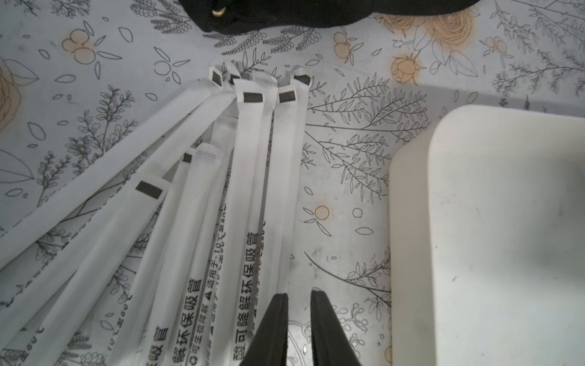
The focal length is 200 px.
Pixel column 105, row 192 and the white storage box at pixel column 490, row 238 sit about 223 mm from each other.
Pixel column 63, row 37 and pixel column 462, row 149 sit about 231 mm from each other.
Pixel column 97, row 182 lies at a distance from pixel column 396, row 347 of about 175 mm.
